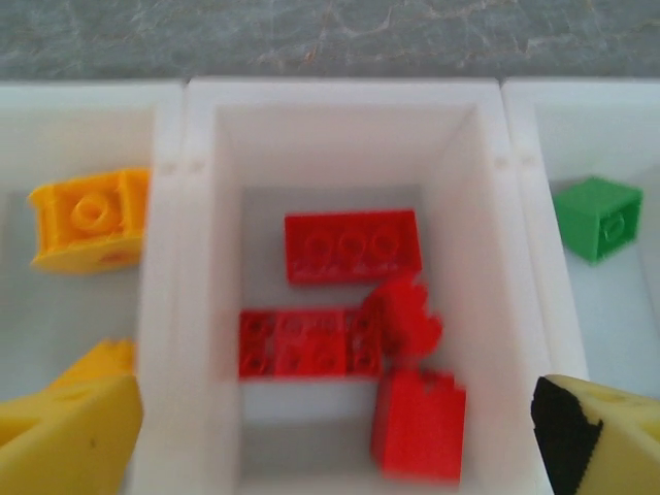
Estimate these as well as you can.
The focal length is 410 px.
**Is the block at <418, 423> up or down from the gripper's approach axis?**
Down

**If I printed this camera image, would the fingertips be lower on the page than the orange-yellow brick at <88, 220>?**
Yes

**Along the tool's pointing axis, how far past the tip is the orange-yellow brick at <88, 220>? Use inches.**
3.5 inches

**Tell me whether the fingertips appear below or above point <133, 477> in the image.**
Above

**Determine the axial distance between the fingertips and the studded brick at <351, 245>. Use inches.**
4.1 inches

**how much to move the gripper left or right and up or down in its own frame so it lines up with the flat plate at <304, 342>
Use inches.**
0.4 inches to the left, 1.7 inches down

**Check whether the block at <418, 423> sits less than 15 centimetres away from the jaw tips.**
Yes

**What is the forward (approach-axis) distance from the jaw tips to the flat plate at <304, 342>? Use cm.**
7.5 centimetres

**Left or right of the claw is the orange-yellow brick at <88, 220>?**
Left

